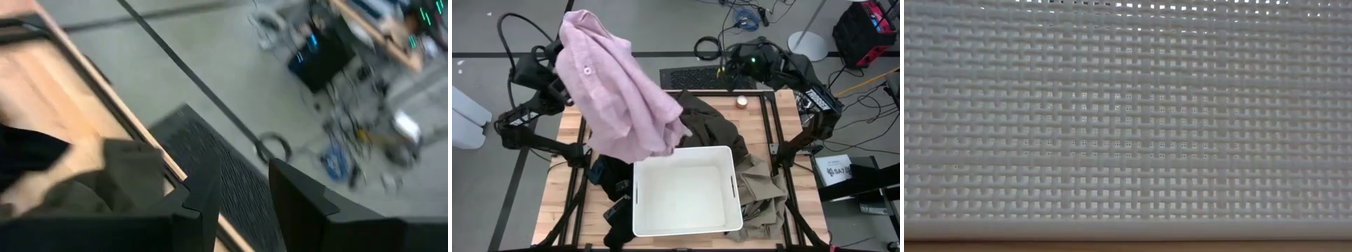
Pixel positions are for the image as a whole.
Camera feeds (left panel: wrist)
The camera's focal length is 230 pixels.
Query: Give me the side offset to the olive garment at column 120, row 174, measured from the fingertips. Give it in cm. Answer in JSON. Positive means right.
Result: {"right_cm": -21.8}
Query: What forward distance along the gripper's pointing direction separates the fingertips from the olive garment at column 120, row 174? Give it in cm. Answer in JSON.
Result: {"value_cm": 28.9}
